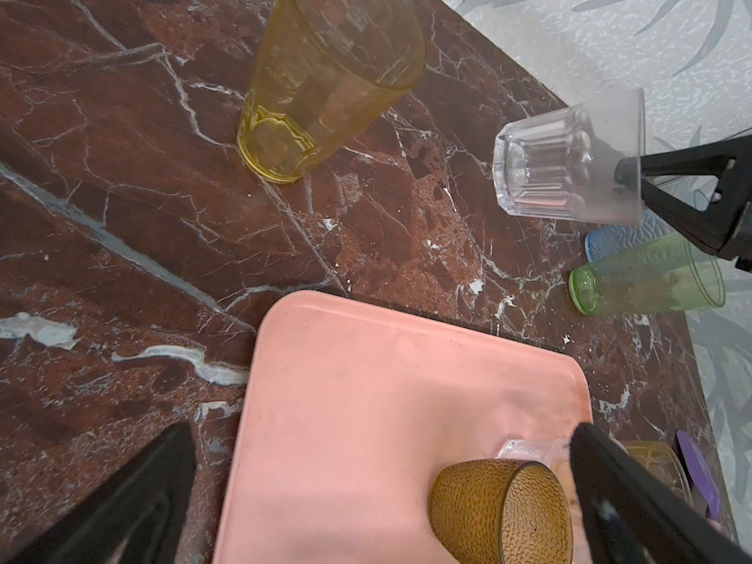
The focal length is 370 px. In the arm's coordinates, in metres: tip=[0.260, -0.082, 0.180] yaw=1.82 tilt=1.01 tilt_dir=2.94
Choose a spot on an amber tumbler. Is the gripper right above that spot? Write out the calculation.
Amber tumbler: pixel (500, 522)
Where the gripper would land: (217, 425)
Gap right in the image: about 0.147 m
Gap up in the image: about -0.050 m
Image right, in the arm's axes = (cos(yaw), sin(yaw)) = (cos(1.82), sin(1.82)) = (-0.247, 0.969)
Image up, in the arm's axes = (-sin(yaw), cos(yaw)) = (-0.969, -0.247)
Move = gap right * image right + gap up * image up = 0.147 * (-0.247, 0.969) + (-0.050) * (-0.969, -0.247) = (0.012, 0.155) m
New position = tip + move = (0.260, -0.082) + (0.012, 0.155) = (0.272, 0.073) m
Length of the move = sqrt(0.012^2 + 0.155^2) = 0.155 m
Lined up (within 0.02 m)? 0.155 >= 0.02, so no
